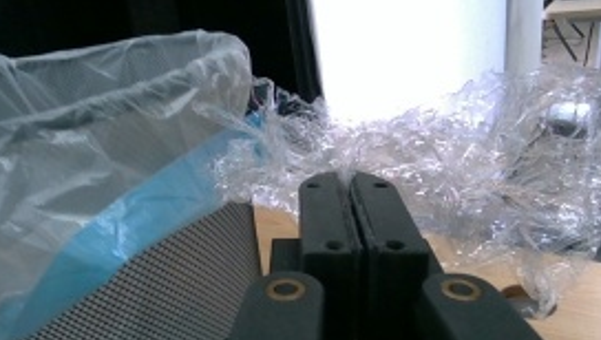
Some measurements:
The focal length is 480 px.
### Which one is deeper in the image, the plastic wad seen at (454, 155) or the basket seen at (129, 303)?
That would be the basket.

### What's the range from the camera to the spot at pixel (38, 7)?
Looks like 123.5 cm.

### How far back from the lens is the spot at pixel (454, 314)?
I'd say 6.5 cm.

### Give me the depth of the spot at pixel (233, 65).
Looks like 24.9 cm.

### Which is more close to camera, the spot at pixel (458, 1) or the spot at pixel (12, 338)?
The spot at pixel (12, 338), I think.

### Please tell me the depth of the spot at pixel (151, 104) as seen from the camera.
20.4 cm from the camera.

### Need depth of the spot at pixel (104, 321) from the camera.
25.0 cm or so.

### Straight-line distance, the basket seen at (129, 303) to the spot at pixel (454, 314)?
Around 22.3 cm.

